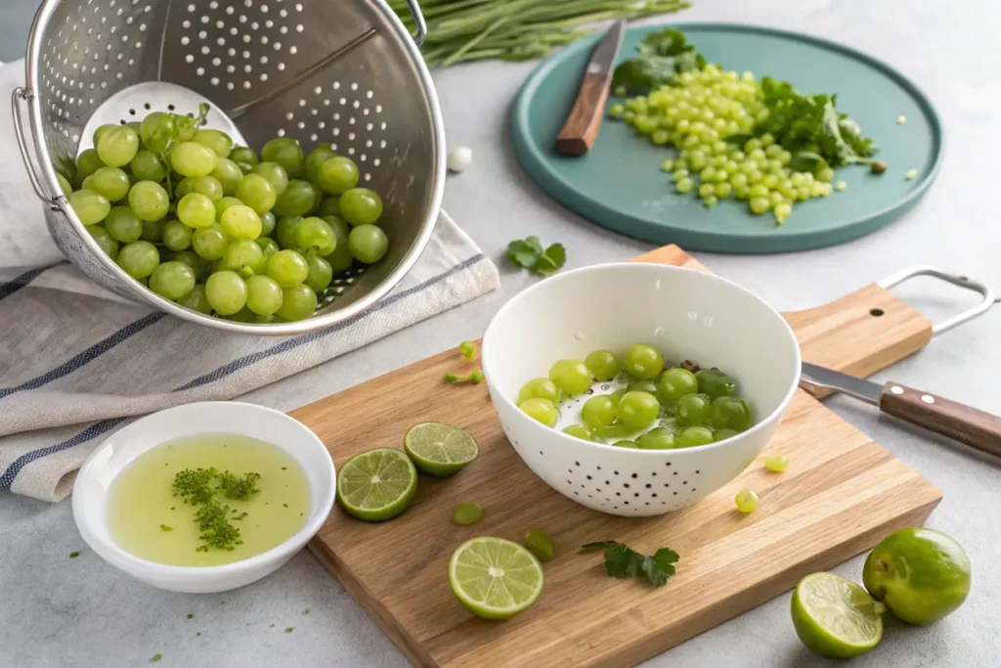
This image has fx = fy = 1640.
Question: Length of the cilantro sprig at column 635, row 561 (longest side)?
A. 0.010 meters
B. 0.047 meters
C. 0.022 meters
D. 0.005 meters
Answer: B

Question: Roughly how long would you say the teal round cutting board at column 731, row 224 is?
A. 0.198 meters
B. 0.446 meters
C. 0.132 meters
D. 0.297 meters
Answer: D

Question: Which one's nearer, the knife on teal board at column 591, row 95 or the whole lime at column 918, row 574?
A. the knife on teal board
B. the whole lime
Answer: B

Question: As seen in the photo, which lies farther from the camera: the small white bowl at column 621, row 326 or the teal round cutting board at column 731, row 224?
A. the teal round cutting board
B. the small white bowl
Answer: A

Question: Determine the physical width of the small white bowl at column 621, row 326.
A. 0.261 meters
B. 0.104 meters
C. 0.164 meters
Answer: C

